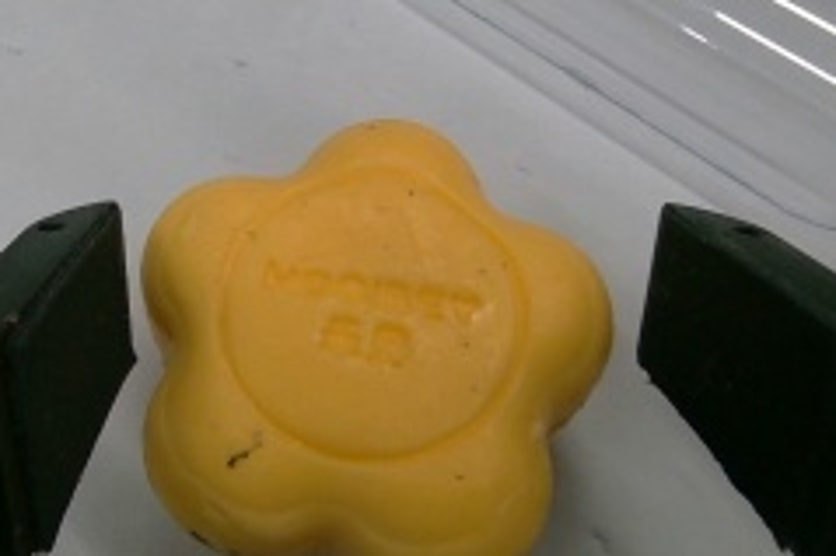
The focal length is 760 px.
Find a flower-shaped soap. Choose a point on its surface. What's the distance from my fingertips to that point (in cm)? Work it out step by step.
Where the fingertips would meet: pixel (380, 267), depth ≈ 11.2 cm
Flower-shaped soap: pixel (379, 319), depth ≈ 9.2 cm
Forward = object depth - fingertip depth = 9.2 - 11.2 = -2.0 cm
Right of the fingertips ≈ -0.2 cm
Down from the fingertips ≈ 0.5 cm
Total distance = √(forward² + right² + down²) = √((-2.0)² + (-0.2)² + 0.5²) = 2.1 cm
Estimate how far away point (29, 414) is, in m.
0.068
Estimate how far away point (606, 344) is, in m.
0.097
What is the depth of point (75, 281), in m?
0.079
